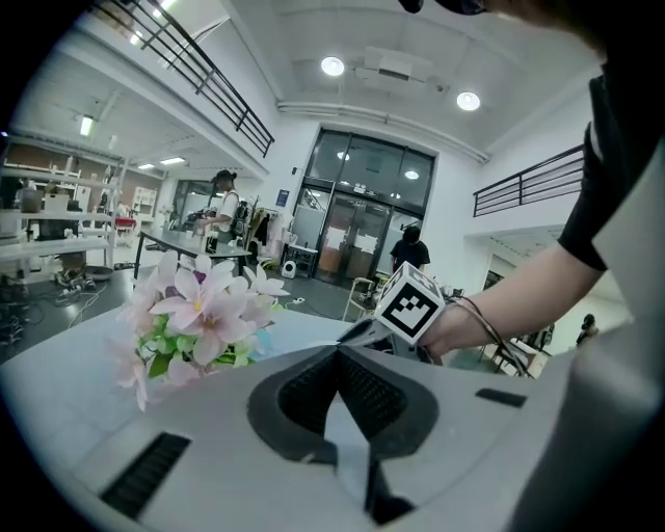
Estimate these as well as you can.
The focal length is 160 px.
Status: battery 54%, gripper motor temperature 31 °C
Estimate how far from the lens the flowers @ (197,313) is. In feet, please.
~0.3 ft
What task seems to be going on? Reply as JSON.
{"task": "using a hand-held gripper at a table, possibly to arrange flowers"}
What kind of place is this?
It is a large, bright indoor workspace with a high ceiling, railings above and big glass doors.
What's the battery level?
54%
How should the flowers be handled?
Grip them gently and low down, so the petals aren't crushed or pulled off.
